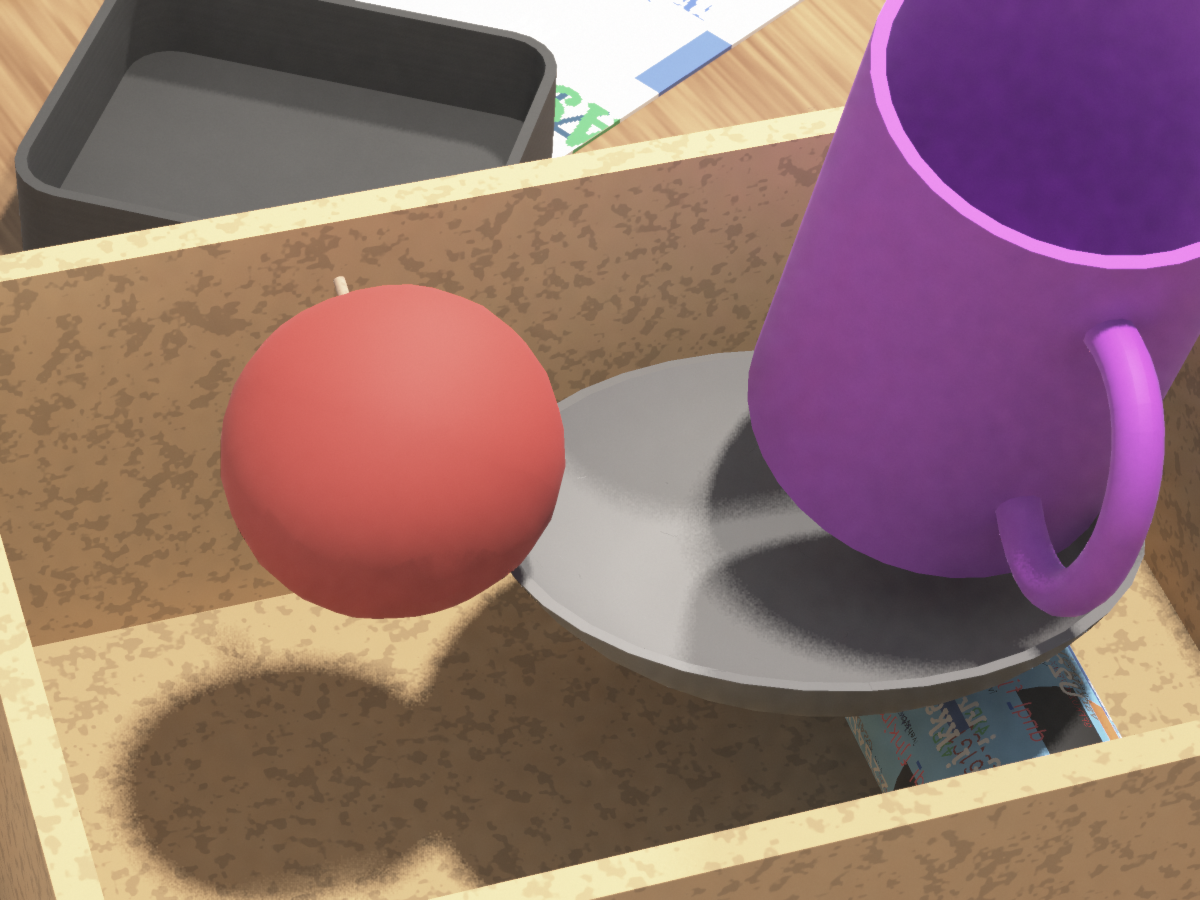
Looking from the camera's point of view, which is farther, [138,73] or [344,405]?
[138,73]

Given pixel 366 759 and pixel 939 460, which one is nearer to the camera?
pixel 939 460

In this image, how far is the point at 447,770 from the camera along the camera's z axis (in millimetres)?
788

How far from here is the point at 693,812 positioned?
0.78 metres

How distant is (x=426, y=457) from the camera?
66.4cm

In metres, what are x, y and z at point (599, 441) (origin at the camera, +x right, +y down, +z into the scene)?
(0.000, -0.002, 0.775)

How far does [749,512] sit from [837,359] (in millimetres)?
96

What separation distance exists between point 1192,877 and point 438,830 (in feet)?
0.60

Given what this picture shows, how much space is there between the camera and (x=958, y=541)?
714 mm

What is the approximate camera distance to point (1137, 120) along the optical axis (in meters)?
0.71

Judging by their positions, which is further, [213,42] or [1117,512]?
[213,42]

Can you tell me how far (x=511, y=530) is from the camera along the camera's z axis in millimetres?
680

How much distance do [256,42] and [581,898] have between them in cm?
40.4

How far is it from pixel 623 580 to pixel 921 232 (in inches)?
5.44

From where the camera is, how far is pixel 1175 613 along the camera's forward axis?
835 mm

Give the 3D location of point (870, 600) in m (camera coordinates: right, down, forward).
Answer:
(0.060, 0.033, 0.748)

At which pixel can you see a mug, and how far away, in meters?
[977,326], 0.655 meters

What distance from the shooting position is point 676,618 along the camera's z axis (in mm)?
741
